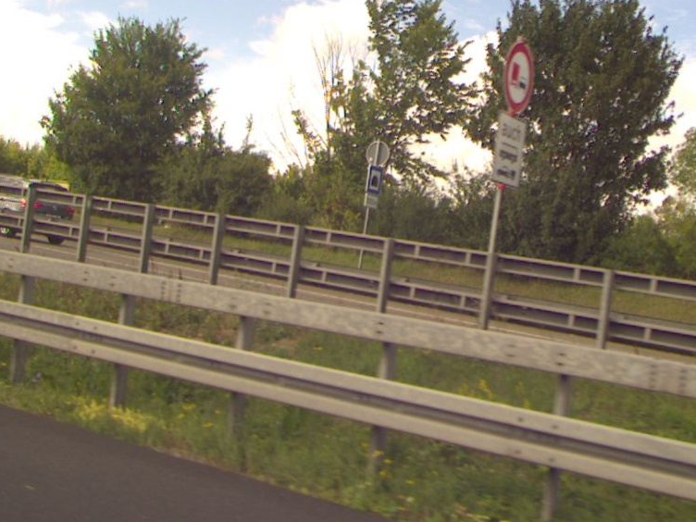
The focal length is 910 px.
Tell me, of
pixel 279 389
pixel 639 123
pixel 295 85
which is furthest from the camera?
pixel 295 85

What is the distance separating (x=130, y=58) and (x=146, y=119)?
3037 mm

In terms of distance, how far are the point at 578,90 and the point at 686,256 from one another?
533 centimetres

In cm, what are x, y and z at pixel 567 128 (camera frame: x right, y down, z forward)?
(618, -358, 2548)

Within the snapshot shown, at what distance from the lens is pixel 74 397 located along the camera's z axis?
784cm

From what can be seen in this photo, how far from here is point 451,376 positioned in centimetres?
927

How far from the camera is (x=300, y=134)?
31.7 meters

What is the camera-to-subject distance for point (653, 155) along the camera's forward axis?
26.1 metres

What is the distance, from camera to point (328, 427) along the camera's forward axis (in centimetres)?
881

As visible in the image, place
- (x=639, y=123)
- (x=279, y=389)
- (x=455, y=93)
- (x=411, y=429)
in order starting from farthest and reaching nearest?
(x=455, y=93), (x=639, y=123), (x=279, y=389), (x=411, y=429)

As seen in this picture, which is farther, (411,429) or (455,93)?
(455,93)

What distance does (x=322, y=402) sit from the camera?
6.43m

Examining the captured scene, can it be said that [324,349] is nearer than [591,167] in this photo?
Yes

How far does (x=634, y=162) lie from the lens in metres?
25.6

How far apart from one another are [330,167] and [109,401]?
78.7 feet

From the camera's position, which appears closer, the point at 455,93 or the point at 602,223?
the point at 602,223

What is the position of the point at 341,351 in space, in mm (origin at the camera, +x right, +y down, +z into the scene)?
(-68, 960, 10116)

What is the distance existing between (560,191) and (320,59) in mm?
10791

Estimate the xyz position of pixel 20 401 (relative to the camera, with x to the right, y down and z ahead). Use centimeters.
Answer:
(-280, 116, 788)

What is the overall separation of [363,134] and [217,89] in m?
8.61

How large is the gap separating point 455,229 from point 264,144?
941 cm

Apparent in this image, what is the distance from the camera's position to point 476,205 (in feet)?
89.6

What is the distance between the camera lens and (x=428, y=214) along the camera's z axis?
29184 mm
